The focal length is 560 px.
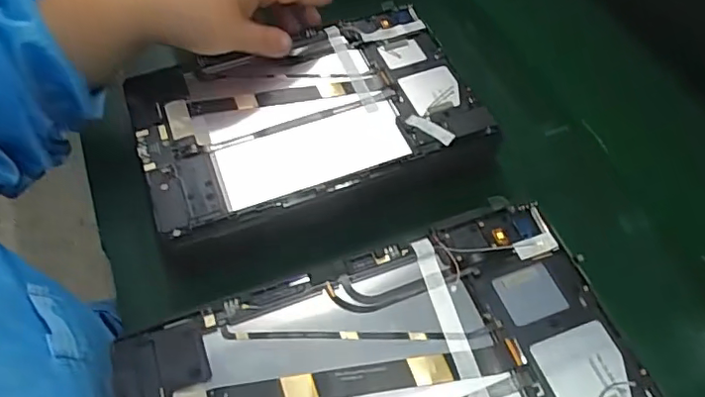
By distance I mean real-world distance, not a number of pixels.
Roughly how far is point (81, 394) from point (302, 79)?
0.824ft

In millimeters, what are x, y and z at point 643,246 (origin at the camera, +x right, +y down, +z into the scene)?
(202, 33, 394)

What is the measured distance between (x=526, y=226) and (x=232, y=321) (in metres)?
0.17

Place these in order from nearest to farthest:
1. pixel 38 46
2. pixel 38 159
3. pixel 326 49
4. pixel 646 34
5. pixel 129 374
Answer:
pixel 129 374, pixel 38 46, pixel 38 159, pixel 326 49, pixel 646 34

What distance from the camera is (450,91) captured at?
41.0cm

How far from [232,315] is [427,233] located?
0.367 ft

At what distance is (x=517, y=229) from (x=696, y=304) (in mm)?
159

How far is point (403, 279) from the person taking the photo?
294 millimetres

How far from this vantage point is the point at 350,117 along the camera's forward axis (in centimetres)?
40.0

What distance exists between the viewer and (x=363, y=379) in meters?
0.27

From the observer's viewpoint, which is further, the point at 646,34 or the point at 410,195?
the point at 646,34

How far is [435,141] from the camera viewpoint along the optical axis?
381 millimetres

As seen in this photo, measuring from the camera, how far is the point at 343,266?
294mm

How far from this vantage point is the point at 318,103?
40.6 centimetres

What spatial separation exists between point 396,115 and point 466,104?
5.0cm

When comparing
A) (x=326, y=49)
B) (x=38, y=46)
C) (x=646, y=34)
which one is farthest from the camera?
(x=646, y=34)

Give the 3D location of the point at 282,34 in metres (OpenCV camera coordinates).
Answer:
(-0.050, -0.118, 0.401)

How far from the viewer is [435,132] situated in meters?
0.38

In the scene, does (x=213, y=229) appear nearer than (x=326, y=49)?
Yes

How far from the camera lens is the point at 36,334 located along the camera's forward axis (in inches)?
9.79

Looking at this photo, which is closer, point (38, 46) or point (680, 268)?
point (38, 46)

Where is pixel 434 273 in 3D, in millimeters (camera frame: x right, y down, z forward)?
(43, 40, 297)

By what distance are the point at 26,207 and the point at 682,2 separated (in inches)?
30.13
